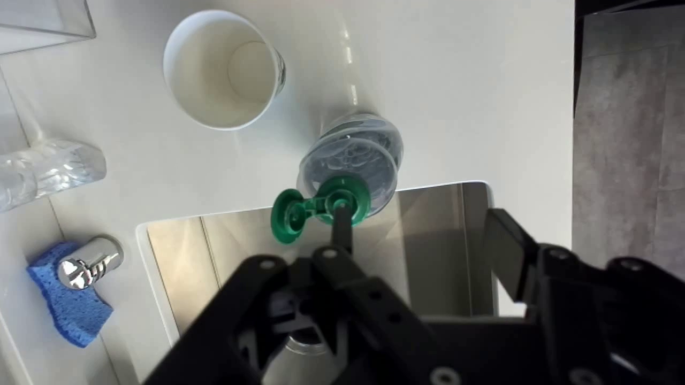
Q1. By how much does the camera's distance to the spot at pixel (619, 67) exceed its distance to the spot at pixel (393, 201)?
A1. 559 millimetres.

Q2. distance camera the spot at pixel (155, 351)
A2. Approximately 518 millimetres.

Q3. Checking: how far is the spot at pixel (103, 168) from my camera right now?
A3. Depth: 442 millimetres.

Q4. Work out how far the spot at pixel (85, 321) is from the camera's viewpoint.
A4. Somewhere near 447 millimetres.

